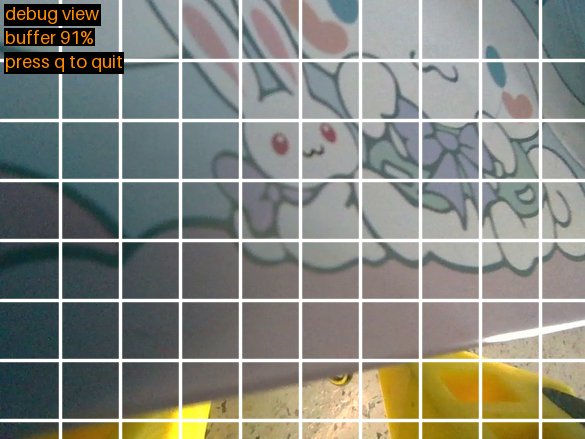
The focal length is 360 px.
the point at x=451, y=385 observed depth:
2.7 in.
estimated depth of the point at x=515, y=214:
2.1 in.
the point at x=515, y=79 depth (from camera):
2.5 in.
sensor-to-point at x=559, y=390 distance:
2.5 in.
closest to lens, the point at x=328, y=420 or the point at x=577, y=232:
The point at x=577, y=232.
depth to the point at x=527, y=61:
2.6 in.
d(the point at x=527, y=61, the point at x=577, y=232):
1.3 in.
